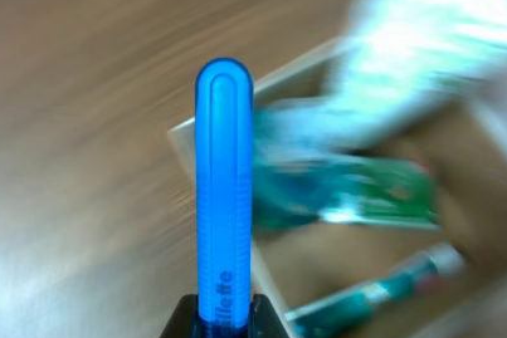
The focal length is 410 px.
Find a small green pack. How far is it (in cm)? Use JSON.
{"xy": [383, 189], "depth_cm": 32.4}
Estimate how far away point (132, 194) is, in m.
0.353
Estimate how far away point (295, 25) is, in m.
0.387
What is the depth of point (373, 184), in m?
0.325
